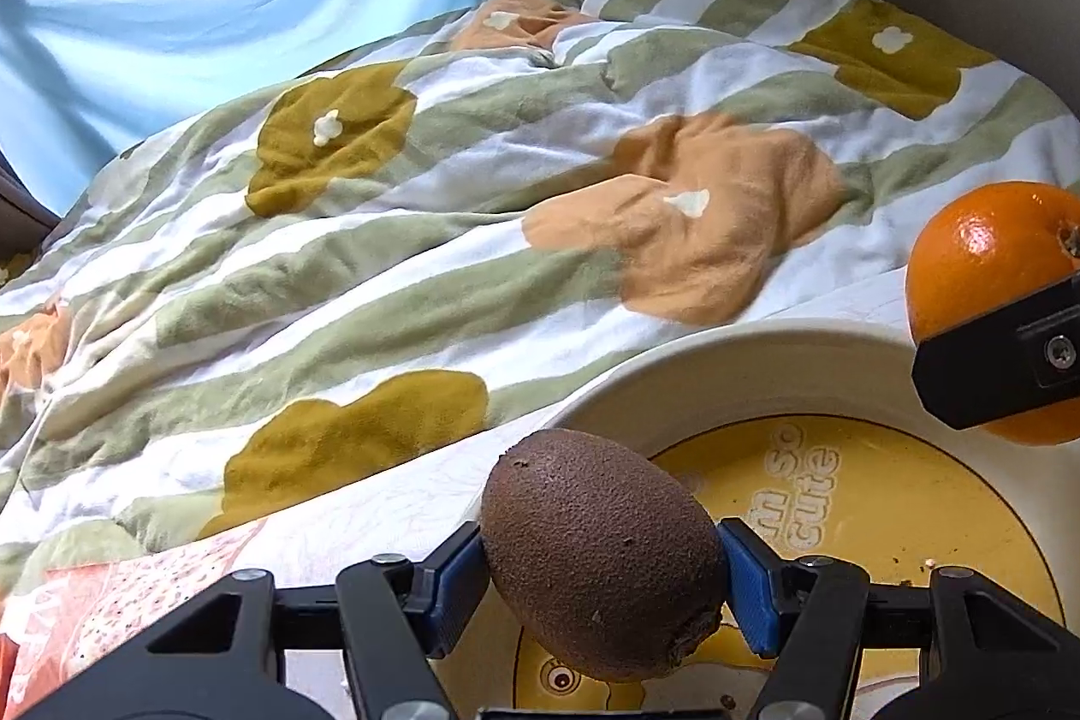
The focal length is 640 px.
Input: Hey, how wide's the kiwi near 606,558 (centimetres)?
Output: Just about 6.0 centimetres.
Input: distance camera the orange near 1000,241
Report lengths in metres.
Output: Depth: 0.101 metres.
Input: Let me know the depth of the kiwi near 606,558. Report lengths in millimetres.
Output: I'd estimate 122 millimetres.
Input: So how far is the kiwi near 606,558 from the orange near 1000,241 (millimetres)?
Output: 98 millimetres
